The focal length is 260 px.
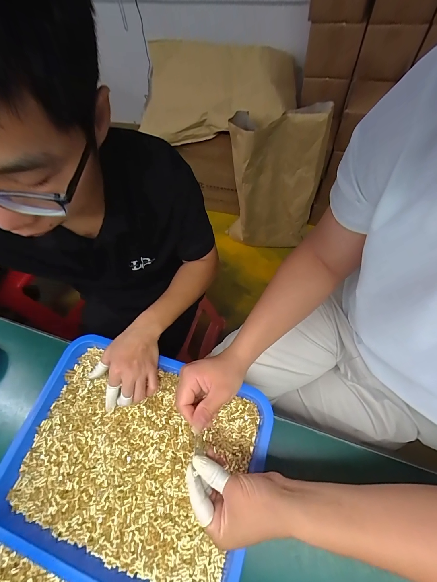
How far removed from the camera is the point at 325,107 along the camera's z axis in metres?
0.927

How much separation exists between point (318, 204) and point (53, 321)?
134.6 cm

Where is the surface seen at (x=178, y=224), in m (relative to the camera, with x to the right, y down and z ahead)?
(-0.072, -0.121, 0.476)

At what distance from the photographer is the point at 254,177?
1067mm

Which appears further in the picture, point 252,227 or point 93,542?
point 252,227

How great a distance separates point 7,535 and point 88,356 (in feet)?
0.846

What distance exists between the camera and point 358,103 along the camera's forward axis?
3.054 ft

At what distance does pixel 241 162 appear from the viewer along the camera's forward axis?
100.0 centimetres

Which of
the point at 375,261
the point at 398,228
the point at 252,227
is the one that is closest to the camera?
the point at 398,228

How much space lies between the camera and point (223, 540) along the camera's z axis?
29.0cm

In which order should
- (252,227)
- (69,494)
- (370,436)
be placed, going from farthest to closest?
(252,227)
(370,436)
(69,494)

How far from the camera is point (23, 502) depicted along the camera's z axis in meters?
0.405

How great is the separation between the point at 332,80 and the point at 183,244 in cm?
96.3

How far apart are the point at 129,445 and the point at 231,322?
0.958 meters

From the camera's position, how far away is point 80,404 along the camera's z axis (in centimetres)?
46.0

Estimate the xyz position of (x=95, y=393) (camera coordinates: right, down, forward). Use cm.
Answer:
(-21.7, 18.1, 46.6)

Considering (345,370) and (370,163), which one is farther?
(345,370)

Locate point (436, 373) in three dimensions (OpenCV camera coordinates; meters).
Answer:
(0.240, 0.091, 0.291)

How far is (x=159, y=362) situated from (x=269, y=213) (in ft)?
3.240

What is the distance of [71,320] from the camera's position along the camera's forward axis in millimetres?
1151

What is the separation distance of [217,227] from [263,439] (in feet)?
4.454

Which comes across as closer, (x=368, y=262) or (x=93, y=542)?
(x=368, y=262)

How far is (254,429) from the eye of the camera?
0.416m
